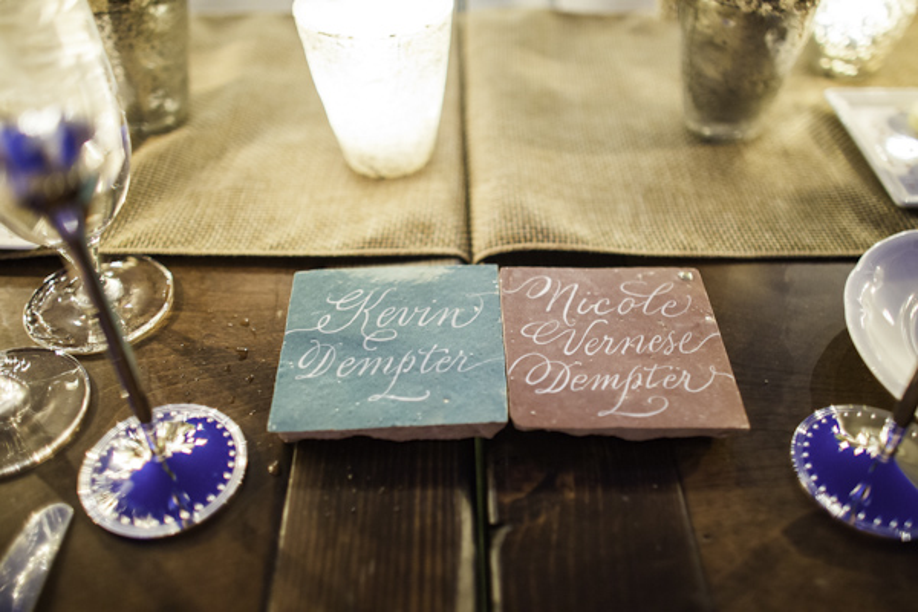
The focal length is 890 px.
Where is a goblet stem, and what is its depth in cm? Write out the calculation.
Location: (98, 300)
Endpoints: (61, 208), (156, 453)
Apparent size = √((156 − 61)² + (453 − 208)²) = 263 px
Physical size ≈ 8.9 cm
Distance = focal length × physical size ÷ apparent size = 890 × 8.9 ÷ 263 = 30.1 cm
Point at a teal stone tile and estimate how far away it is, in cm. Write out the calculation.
Location: (390, 354)
Endpoints: (277, 369), (501, 341)
Apparent size = √((501 − 277)² + (369 − 341)²) = 226 px
Physical size ≈ 10.0 cm
Distance = focal length × physical size ÷ apparent size = 890 × 10.0 ÷ 226 = 39.4 cm
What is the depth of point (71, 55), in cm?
37.2
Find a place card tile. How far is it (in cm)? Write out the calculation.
Location: (617, 354)
Endpoints: (504, 323), (736, 387)
Apparent size = √((736 − 504)² + (387 − 323)²) = 241 px
Physical size ≈ 10.7 cm
Distance = focal length × physical size ÷ apparent size = 890 × 10.7 ÷ 241 = 39.5 cm
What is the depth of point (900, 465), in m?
0.365
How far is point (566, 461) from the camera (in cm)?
37.1
